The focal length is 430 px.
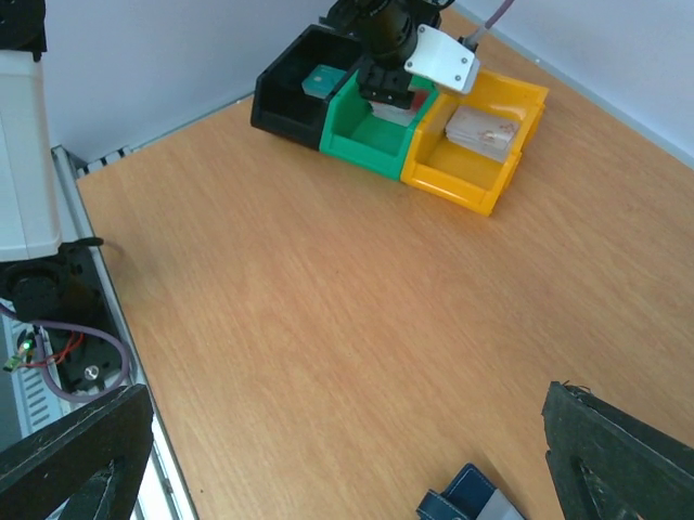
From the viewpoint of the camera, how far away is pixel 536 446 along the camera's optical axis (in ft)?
1.303

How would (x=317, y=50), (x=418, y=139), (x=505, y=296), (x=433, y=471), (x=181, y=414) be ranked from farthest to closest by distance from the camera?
(x=317, y=50), (x=418, y=139), (x=505, y=296), (x=181, y=414), (x=433, y=471)

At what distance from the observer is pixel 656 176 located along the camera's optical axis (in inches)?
21.26

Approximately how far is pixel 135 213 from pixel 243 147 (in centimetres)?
18.0

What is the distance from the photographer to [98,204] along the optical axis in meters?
0.607

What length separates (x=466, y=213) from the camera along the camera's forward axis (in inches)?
21.17

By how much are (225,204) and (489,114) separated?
38.6 cm

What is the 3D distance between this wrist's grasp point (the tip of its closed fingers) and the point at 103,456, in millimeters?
48

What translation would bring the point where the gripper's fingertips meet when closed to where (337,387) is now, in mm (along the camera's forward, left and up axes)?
(348, 7, -102)

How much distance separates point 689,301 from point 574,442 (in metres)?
0.496

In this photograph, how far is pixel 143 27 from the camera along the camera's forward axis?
606 mm

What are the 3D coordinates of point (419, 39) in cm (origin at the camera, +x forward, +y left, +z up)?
(45.7, -8.1, 23.4)

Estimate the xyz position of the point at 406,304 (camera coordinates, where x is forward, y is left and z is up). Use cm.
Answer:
(48.3, -7.0, -5.4)

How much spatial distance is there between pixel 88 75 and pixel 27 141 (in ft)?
1.176

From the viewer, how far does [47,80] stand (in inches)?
23.28

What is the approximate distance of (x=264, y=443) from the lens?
1.385ft

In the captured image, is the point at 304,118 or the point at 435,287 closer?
the point at 435,287

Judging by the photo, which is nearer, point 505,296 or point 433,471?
point 433,471

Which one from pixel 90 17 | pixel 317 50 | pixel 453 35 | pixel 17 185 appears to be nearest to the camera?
pixel 17 185

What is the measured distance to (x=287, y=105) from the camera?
66.0 cm

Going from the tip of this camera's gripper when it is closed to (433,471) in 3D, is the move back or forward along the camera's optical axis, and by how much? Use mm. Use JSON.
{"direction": "forward", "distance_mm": 300}

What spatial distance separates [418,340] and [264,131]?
395 mm

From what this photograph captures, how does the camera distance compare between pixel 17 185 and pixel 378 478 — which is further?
pixel 378 478

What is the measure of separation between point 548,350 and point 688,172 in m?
0.320

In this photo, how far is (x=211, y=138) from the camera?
2.143ft

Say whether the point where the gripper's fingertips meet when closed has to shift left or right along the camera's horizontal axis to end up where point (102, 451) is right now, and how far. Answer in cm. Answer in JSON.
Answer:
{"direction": "left", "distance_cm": 4.4}

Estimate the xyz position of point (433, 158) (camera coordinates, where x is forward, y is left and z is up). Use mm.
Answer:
(585, -122, 135)
